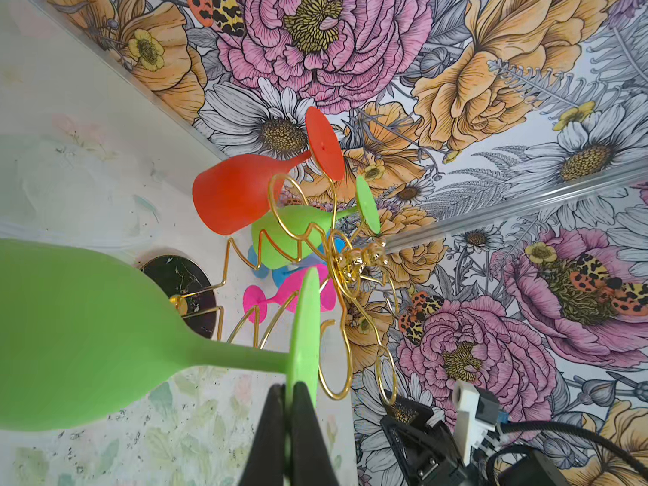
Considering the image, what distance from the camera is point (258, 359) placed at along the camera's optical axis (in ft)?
0.334

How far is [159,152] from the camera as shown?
0.474m

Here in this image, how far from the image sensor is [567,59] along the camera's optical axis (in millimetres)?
569

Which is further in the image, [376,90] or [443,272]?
[443,272]

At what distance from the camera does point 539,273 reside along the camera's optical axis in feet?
2.752

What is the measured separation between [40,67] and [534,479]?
0.789 m

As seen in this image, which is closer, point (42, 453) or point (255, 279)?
point (42, 453)

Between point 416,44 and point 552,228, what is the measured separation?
2.091 feet

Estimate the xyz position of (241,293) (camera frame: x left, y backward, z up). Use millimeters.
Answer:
(169, -567, -94)

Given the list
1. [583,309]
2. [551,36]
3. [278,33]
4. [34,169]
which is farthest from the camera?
[583,309]

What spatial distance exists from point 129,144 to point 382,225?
29.67 inches

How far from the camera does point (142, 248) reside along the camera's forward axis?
403 millimetres

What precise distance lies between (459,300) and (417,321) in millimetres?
131

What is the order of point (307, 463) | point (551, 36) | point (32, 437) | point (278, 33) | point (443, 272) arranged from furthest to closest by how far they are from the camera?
point (443, 272)
point (551, 36)
point (278, 33)
point (32, 437)
point (307, 463)

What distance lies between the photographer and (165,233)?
44.6 centimetres

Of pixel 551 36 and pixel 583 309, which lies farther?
pixel 583 309

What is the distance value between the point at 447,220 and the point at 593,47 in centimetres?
49.2

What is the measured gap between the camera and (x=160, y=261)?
402mm

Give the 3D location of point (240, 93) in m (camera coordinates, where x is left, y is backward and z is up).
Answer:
(0.164, -0.541, 0.271)

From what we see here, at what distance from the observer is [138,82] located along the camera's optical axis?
0.485m

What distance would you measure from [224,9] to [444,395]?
954mm

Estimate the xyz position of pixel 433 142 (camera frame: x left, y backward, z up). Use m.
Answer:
(-0.243, -0.696, 0.217)

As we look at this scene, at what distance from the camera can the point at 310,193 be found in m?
0.809
